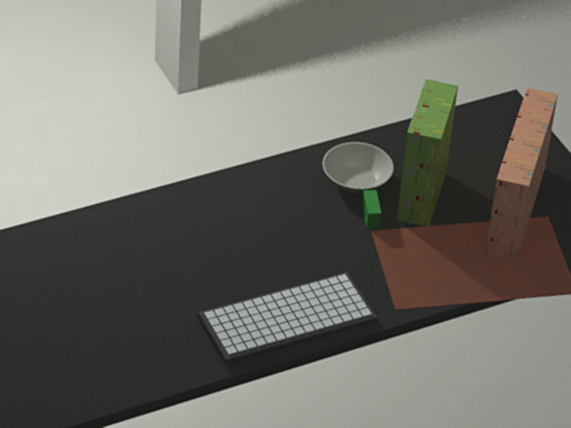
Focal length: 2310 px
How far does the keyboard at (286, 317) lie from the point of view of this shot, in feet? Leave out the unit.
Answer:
13.7
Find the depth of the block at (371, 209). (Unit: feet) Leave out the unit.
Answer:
14.4
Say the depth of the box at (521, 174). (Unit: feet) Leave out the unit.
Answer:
13.9
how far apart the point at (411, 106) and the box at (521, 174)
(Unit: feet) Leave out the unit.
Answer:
5.0
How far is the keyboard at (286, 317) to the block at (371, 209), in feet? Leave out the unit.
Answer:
1.1
